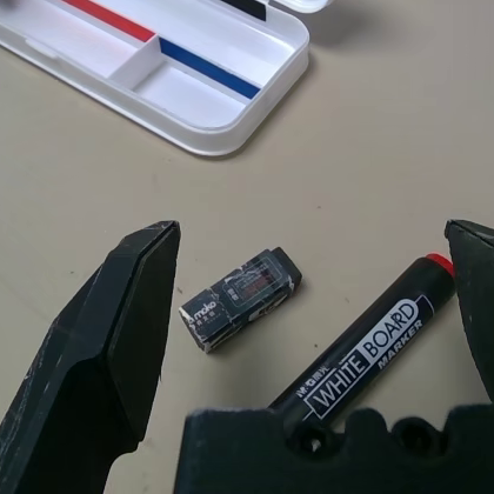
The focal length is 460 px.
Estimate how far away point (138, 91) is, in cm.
21.4
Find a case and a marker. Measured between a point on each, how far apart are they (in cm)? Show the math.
Case: at (157, 20), depth ≈ 23.6 cm
Marker: at (366, 349), depth ≈ 15.2 cm
Difference across the image ≈ 17.0 cm
Depth difference = 23.6 − 15.2 = 8.4 cm
Distance = √(difference across the image² + depth difference²) = √(17.0² + 8.4²) = 19.0 cm
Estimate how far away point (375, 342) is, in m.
0.154
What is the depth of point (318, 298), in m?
0.171
